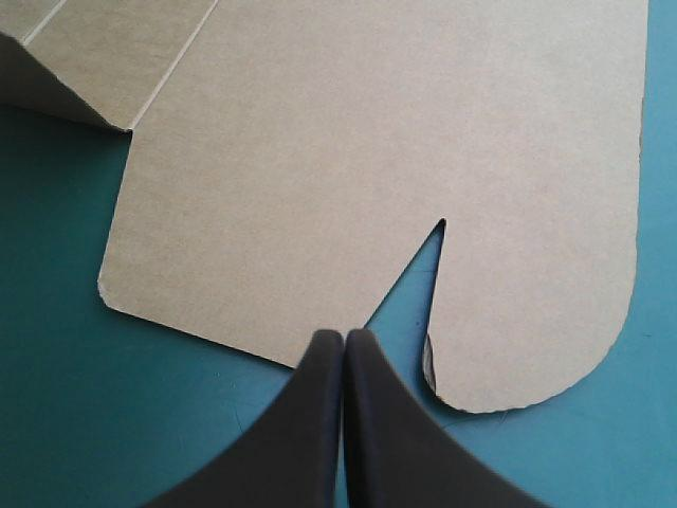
The actual distance between the point at (x=480, y=198) and the point at (x=345, y=111) is close to 0.093 m.
The range from the camera to the point at (x=345, y=111) is 0.308 m.
In this image, the depth of the point at (x=514, y=164) is roughly 0.295 m.
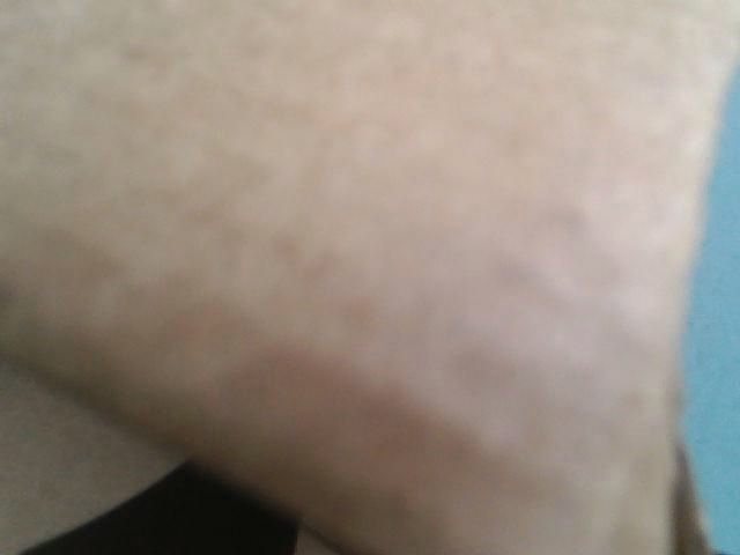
The actual distance between the point at (x=148, y=531) and the point at (x=703, y=342) is close to 0.227 m.
The range from the camera to the point at (x=148, y=531) is 0.062 m.
In this image, the depth of the point at (x=738, y=399) is roughly 0.218 m.
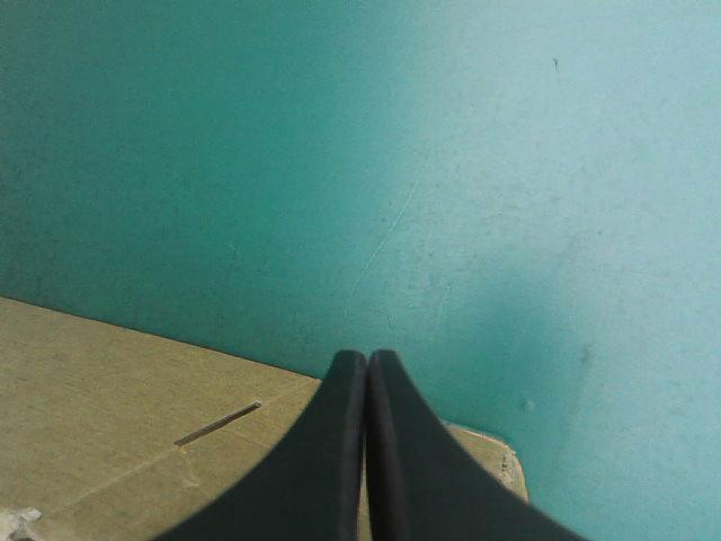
The actual distance between the point at (x=714, y=251) and the point at (x=607, y=358) is close to 0.068 m.
The range from the camera to the point at (x=690, y=455) is 0.254 m.
In this image, the depth of the point at (x=581, y=114) is roughly 0.275 m.
